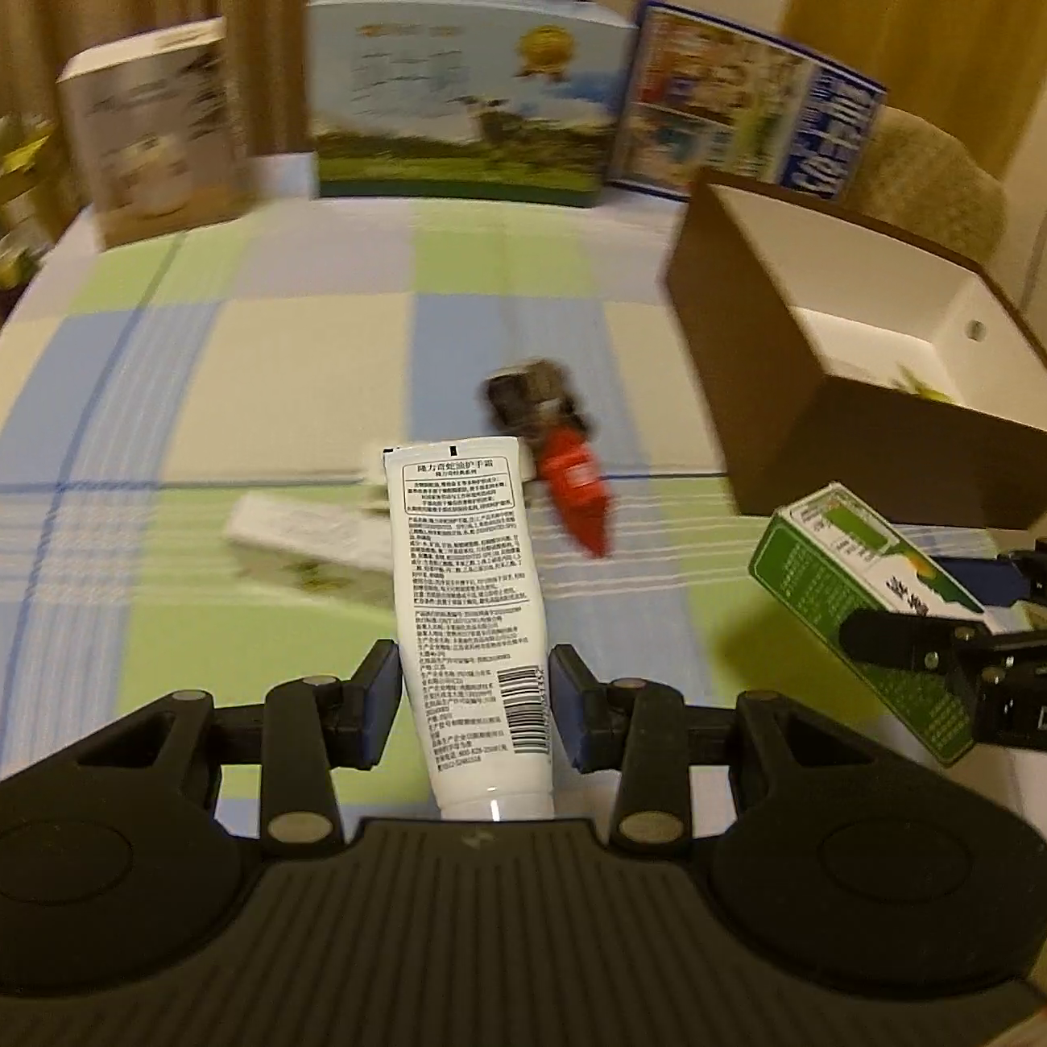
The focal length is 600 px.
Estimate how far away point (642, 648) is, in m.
0.292
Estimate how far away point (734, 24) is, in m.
0.401
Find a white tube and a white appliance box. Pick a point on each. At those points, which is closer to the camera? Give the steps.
White tube: pixel (468, 597), depth ≈ 16.7 cm
White appliance box: pixel (154, 170), depth ≈ 40.0 cm
Compare the depths: 16.7 < 40.0
Closer: white tube
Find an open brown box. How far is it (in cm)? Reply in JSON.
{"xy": [855, 355], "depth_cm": 46.4}
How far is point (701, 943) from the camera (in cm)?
4.2
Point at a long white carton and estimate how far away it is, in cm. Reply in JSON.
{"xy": [315, 540], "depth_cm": 26.6}
